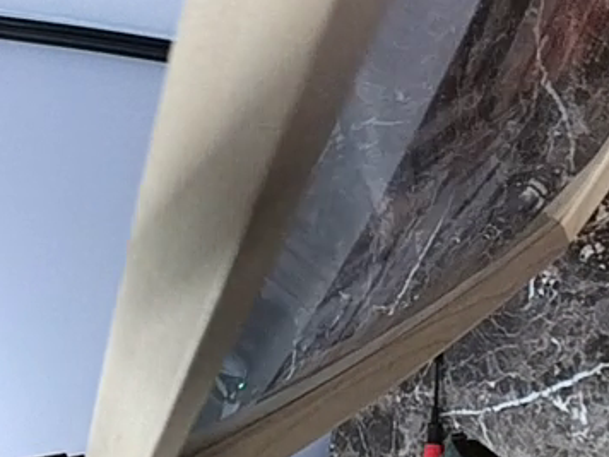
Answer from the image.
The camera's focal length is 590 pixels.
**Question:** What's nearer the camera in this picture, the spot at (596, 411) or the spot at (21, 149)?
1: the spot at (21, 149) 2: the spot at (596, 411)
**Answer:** 2

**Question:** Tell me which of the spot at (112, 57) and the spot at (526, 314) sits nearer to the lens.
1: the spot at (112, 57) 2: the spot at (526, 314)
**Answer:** 2

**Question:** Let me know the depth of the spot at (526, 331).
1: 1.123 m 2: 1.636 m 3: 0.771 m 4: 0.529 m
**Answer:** 4

